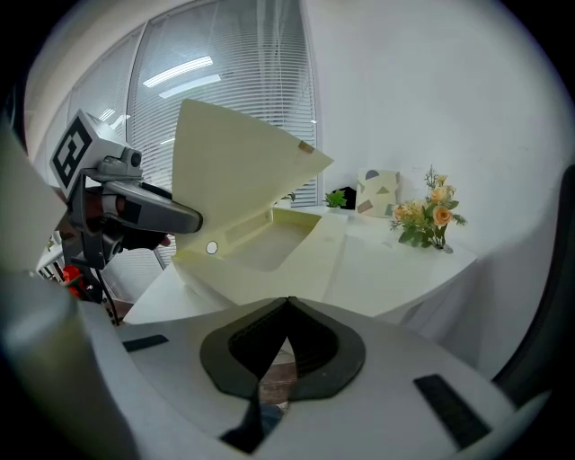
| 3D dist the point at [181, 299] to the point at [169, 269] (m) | 0.111 |
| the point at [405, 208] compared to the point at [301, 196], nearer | point at [405, 208] |
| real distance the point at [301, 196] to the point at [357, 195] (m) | 0.277 |
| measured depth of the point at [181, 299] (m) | 0.176 |
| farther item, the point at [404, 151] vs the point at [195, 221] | point at [404, 151] |
